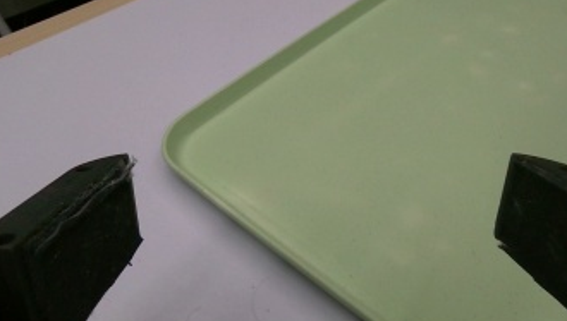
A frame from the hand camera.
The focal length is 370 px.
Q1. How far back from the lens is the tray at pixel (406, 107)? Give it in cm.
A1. That's 24.9 cm.

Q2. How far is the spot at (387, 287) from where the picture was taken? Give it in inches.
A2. 6.5 in or so.

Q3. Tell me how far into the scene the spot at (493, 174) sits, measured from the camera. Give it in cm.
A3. It's roughly 20.4 cm from the lens.

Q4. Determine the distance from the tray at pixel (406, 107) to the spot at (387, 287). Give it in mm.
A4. Somewhere around 130 mm.

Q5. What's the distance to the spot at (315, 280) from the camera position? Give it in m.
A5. That's 0.166 m.

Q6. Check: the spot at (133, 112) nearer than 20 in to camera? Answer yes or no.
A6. yes

